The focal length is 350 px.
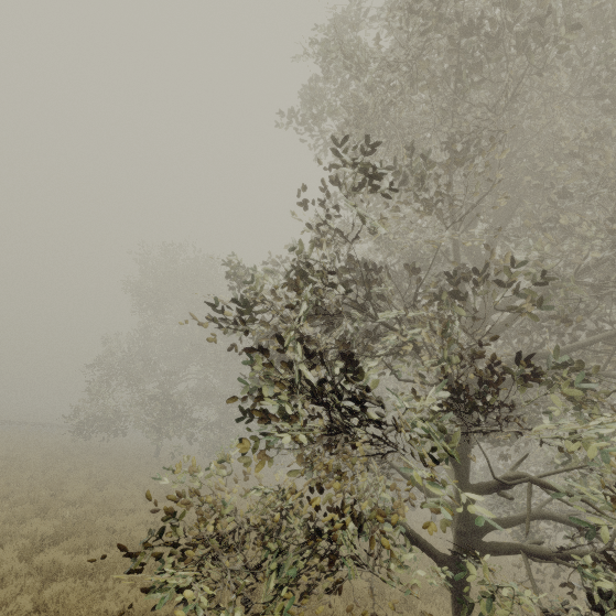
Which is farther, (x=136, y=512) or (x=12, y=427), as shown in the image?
(x=12, y=427)

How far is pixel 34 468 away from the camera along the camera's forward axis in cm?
1633

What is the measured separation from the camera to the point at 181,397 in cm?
2382

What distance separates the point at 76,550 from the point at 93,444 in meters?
23.6

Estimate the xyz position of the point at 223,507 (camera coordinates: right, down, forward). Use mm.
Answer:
(-1152, 2714, 4652)

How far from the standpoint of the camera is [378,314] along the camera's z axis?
18.0 feet

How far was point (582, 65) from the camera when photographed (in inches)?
247

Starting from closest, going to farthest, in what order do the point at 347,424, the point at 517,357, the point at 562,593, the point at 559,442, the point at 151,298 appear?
the point at 347,424
the point at 517,357
the point at 559,442
the point at 562,593
the point at 151,298

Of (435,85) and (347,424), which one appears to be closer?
(347,424)

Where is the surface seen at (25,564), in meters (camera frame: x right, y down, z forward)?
(-6.07, 5.54, 7.32)

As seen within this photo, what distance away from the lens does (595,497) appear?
297 centimetres

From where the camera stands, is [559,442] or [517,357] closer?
[517,357]

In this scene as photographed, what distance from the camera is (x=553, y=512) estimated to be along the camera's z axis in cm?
595

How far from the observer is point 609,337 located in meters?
6.41

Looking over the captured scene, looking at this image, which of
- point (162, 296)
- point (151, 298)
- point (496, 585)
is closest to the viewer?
point (496, 585)

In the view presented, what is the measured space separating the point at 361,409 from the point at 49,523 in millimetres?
10420

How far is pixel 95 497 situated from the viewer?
41.5 feet

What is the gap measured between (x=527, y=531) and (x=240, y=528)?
145 inches

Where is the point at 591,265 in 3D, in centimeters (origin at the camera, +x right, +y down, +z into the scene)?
(488, -72, 614)

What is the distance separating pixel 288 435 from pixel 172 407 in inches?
861

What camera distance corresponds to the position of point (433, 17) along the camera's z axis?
17.4ft
